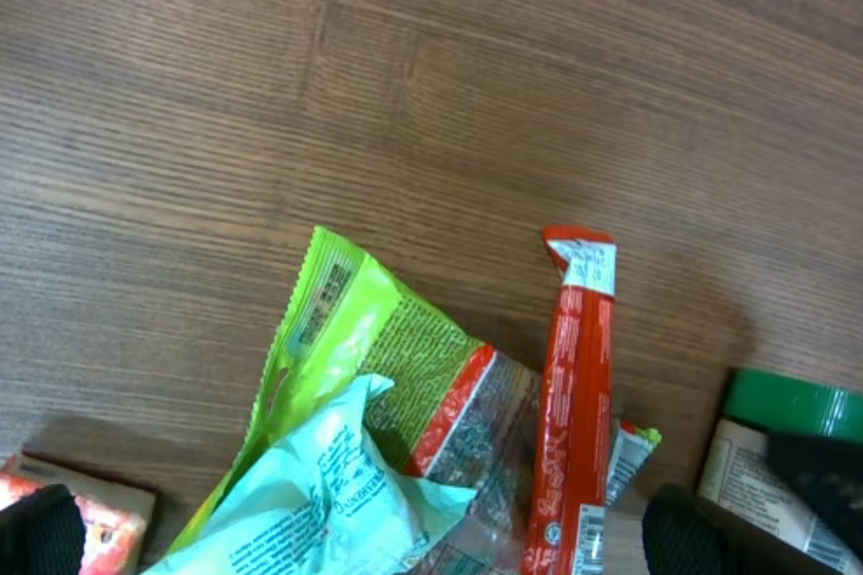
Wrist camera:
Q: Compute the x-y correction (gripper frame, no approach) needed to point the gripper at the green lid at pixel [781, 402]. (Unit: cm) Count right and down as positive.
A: (16.5, 5.7)
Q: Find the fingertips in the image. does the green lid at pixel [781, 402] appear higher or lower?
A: higher
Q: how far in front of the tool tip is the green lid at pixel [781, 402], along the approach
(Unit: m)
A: 0.115
